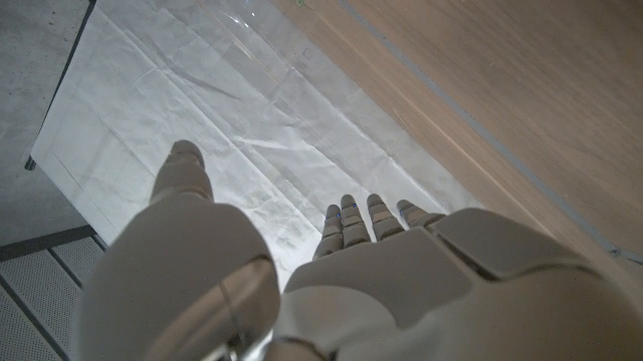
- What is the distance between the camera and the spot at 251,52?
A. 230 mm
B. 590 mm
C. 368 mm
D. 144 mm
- B
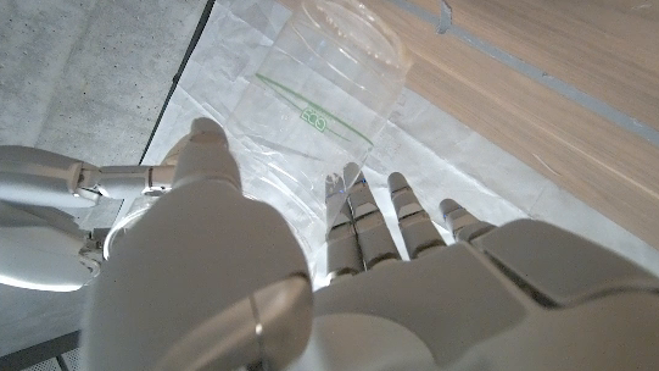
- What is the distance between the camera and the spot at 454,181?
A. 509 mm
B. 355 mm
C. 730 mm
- A
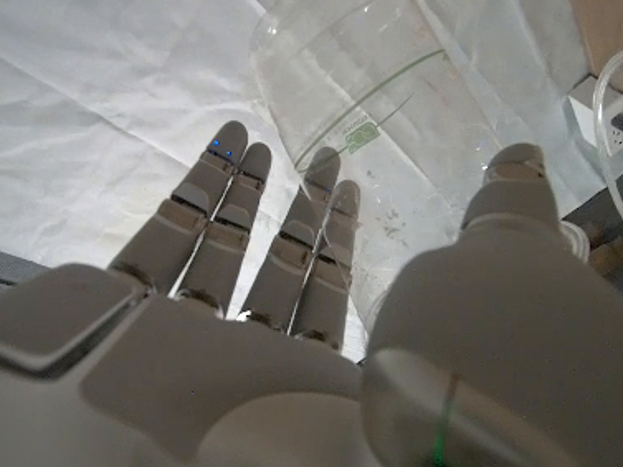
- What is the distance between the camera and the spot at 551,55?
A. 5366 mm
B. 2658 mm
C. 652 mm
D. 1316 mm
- C
